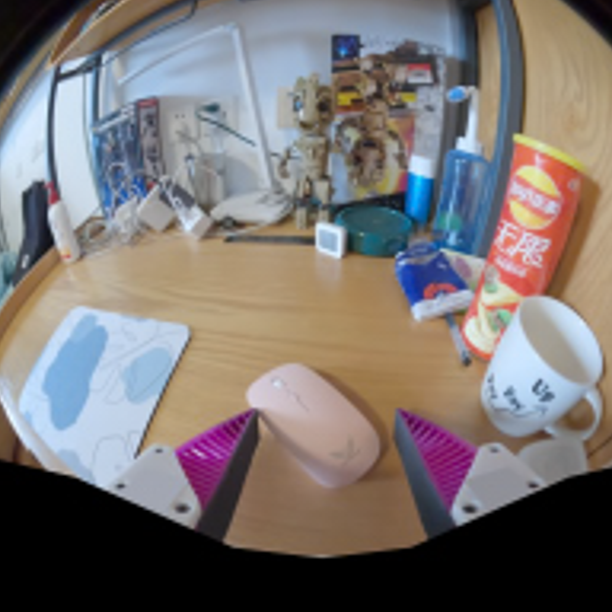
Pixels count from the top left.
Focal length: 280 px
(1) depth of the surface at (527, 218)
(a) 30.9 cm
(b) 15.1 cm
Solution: b
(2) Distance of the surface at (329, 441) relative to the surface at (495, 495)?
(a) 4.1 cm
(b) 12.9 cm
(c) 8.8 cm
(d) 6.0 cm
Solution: b
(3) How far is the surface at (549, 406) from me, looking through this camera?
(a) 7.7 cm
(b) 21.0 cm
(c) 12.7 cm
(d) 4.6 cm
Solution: c
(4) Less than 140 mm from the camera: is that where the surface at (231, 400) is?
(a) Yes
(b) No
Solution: b
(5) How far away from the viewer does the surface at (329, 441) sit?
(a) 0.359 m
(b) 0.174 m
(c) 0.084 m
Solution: b
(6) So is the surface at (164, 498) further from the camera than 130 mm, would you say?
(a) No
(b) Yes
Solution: a
